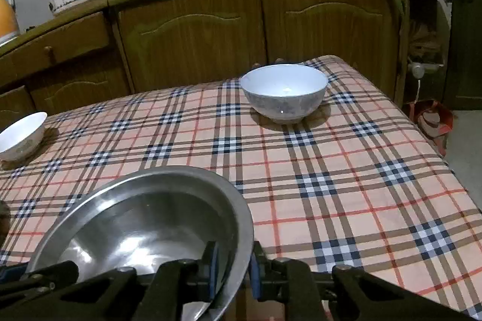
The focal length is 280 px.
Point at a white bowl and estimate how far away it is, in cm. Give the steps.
Location: (286, 106)
Edges: (244, 94), (324, 94)
Apparent span = 324 − 244 = 80 px
True span ≈ 10.9 cm
Distance from the camera = focal length × true span ÷ apparent span = 280 × 10.9 ÷ 80 = 38.1 cm
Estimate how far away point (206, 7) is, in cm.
58.8
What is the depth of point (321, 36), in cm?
61.3
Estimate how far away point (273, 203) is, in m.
0.289
